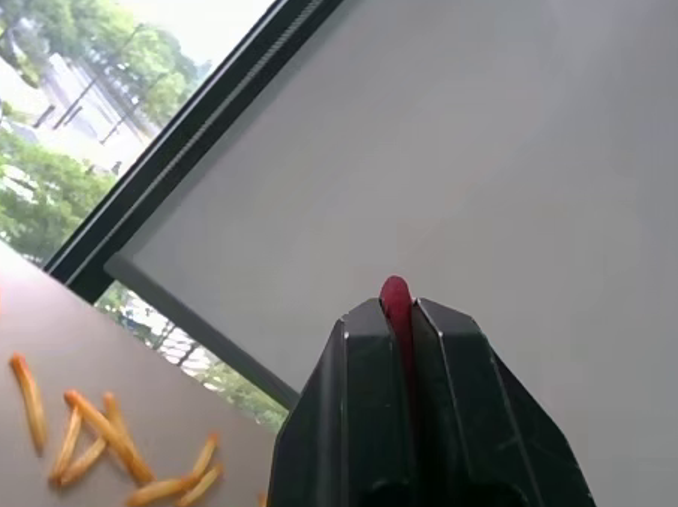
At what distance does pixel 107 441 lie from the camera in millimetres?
361

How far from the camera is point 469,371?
0.071m

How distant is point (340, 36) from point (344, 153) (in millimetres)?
126

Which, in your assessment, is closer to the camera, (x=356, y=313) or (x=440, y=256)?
(x=356, y=313)

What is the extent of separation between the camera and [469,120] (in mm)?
636

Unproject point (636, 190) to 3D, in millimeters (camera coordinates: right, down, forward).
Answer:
(323, -68, 638)

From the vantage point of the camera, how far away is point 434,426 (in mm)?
67

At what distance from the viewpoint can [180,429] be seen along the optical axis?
432 mm

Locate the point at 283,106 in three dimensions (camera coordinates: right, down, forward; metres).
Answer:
(-0.061, -0.161, 0.666)

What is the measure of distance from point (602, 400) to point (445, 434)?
0.676m

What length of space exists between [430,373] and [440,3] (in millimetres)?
633

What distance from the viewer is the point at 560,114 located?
0.631 metres

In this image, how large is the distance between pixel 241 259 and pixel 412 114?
9.75 inches

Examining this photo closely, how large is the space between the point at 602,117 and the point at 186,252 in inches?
18.99

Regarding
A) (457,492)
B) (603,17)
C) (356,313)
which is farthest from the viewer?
(603,17)

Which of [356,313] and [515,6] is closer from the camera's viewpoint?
[356,313]

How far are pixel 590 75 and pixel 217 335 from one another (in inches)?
19.48

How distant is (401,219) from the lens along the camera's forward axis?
645 mm

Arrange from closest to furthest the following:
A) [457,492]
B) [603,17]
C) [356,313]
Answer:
[457,492], [356,313], [603,17]

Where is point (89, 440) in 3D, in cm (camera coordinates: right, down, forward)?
(-15.2, 11.4, 35.3)

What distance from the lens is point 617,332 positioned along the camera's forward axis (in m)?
0.652

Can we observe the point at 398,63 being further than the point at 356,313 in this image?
Yes

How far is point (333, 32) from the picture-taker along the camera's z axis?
653mm
